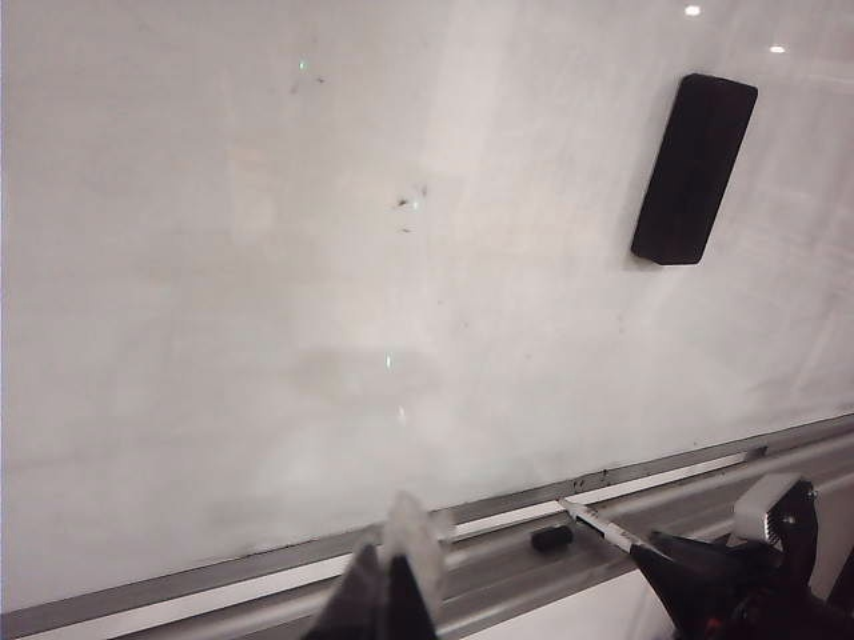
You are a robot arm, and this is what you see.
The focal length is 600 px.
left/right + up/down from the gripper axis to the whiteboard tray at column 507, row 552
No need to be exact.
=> 6 cm to the right / 31 cm down.
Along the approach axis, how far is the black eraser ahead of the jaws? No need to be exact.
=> Around 34 cm.
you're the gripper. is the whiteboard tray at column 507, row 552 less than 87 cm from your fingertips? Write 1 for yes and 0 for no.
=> 1
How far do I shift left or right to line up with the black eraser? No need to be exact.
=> 18 cm to the right.
